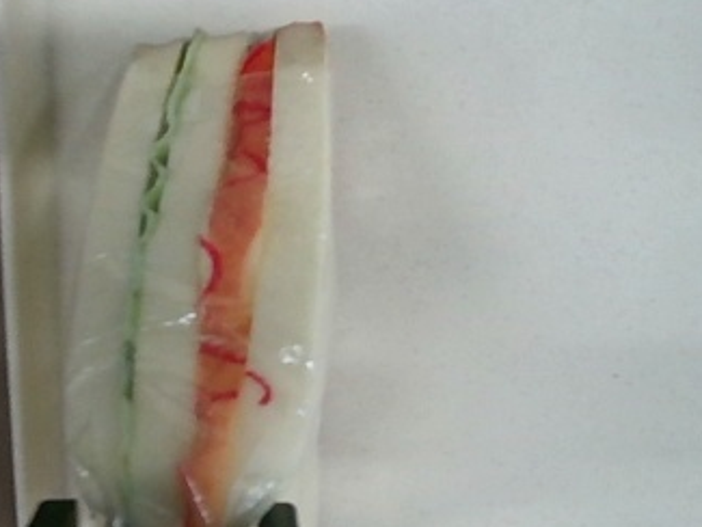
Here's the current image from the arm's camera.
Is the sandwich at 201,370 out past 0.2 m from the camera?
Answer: no
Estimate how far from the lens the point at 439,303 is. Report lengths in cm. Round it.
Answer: 23 cm
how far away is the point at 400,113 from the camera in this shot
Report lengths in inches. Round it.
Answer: 8 in
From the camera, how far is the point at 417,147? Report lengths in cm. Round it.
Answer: 21 cm
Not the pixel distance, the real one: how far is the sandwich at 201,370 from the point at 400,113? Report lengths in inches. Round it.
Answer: 4 in
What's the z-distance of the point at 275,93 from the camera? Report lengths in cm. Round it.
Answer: 17 cm
